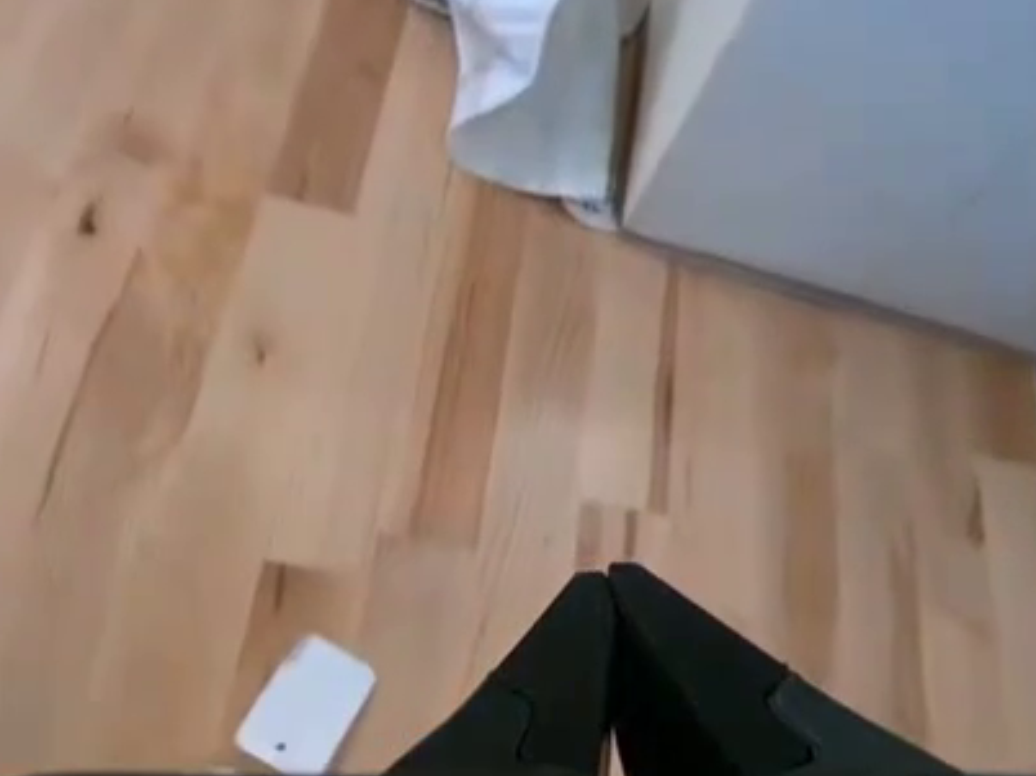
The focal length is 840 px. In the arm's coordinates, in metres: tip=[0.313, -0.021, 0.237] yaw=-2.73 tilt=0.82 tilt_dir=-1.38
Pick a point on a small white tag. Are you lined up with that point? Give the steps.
Small white tag: pixel (305, 705)
Spot straight below the gripper: (424, 762)
Offset right in the picture ≈ -0.048 m
Offset up in the picture ≈ 0.020 m
Picture right, in the arm's axes = (cos(yaw), sin(yaw)) = (cos(-2.73), sin(-2.73)) = (-0.916, -0.400)
Picture up, in the arm's axes = (-sin(yaw), cos(yaw)) = (0.400, -0.916)
Move = offset right × picture right + offset up × picture up = -0.048 × (-0.916, -0.400) + 0.020 × (0.400, -0.916) = (0.052, 0.001) m
New position = tip + move = (0.313, -0.021) + (0.052, 0.001) = (0.365, -0.020) m
Length of the move = √(0.052² + 0.001²) = 0.052 m
Lined up (within 0.02 m)? 0.052 ≥ 0.02, so no
